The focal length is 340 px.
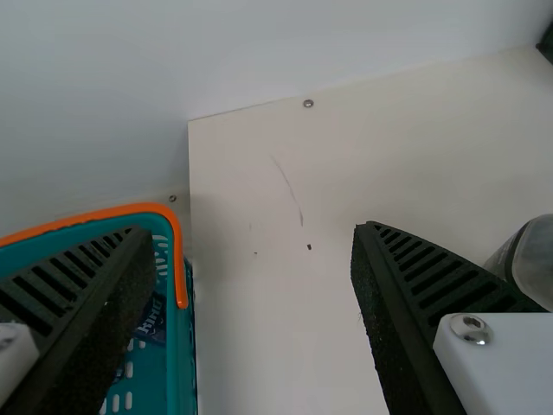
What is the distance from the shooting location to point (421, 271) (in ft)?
0.306

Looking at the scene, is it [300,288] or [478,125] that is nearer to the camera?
[300,288]

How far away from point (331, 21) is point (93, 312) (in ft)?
1.330

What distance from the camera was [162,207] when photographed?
352mm

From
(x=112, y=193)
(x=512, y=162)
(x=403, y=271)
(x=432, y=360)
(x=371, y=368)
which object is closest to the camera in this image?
(x=432, y=360)

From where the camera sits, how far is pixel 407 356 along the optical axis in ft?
0.226

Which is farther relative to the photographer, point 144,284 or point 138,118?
point 138,118

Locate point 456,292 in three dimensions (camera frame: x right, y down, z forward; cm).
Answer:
(4.4, 2.1, 8.2)

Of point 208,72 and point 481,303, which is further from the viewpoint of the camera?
point 208,72

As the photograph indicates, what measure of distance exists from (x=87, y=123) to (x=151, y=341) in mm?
298

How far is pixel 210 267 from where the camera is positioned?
14.45 inches

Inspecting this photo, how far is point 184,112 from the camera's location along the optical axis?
46.4 cm

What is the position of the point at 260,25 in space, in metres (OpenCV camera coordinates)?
(-0.018, -0.207, 0.377)

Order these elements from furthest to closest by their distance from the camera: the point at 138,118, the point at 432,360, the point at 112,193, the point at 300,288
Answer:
the point at 112,193 > the point at 138,118 > the point at 300,288 > the point at 432,360

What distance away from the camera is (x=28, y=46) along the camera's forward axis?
1.171 ft

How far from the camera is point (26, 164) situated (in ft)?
1.625

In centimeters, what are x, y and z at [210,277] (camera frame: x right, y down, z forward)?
(-7.0, 7.4, 36.2)

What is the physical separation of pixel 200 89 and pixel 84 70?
13.5 cm

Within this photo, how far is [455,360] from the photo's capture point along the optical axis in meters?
0.062

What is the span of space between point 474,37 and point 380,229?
45.2 cm

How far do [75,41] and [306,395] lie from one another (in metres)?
0.428

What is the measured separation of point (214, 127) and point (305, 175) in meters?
0.153

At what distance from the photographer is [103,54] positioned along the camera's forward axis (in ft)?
1.233
